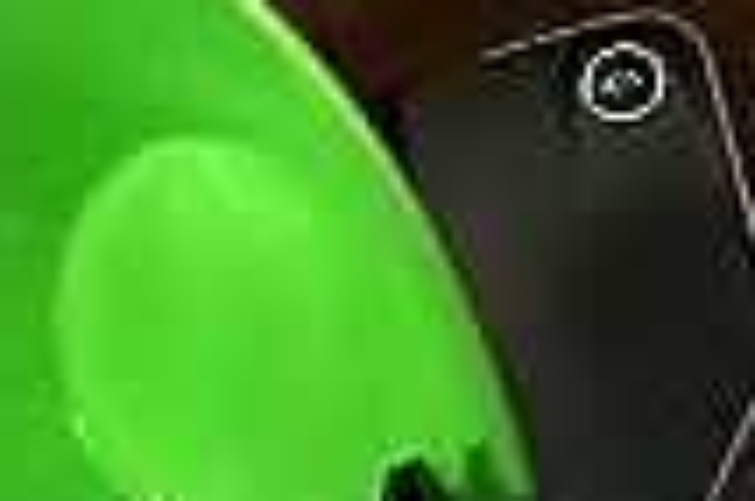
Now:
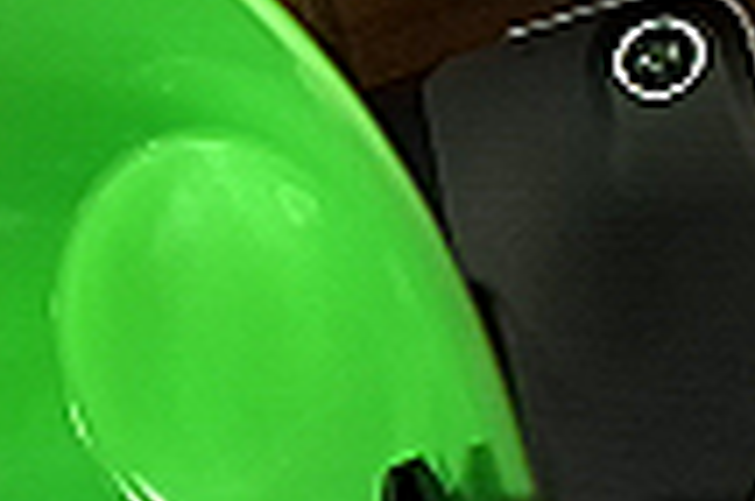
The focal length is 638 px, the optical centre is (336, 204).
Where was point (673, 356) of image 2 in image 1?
[631, 365]
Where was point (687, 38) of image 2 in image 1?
[651, 65]
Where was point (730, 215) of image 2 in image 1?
[686, 232]
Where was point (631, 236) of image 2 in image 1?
[594, 250]
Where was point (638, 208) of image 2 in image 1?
[601, 224]
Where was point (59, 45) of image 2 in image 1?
[45, 77]
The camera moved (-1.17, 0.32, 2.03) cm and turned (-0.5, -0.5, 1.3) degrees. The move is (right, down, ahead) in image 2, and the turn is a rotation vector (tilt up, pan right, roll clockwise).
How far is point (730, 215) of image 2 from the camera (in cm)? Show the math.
Match in image 1: (686, 232)
Lens distortion: small
Without the rotation = (686, 232) rotated by (0.5, 0.5, -1.3) degrees = (694, 219)
Disparity in x = 694 - 730 = -36 px
Pixels from centre = 694 - 336 = 358 px
Depth = (focal length × move right - pixels from centre × move ahead) / disparity = (638 × (-1.17) - 358 × 2.03) / (-36) = (-746.46 - 726.74) / (-36) = -1473.2 / (-36) = 40.9 cm
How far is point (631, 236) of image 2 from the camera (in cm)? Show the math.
Match in image 1: (594, 250)
Lens distortion: small
Without the rotation = (594, 250) rotated by (0.5, 0.5, -1.3) degrees = (601, 239)
Disparity in x = 601 - 631 = -30 px
Pixels from centre = 601 - 336 = 265 px
Depth = (focal length × move right - pixels from centre × move ahead) / disparity = (638 × (-1.17) - 265 × 2.03) / (-30) = (-746.46 - 537.95) / (-30) = -1284.41 / (-30) = 42.8 cm
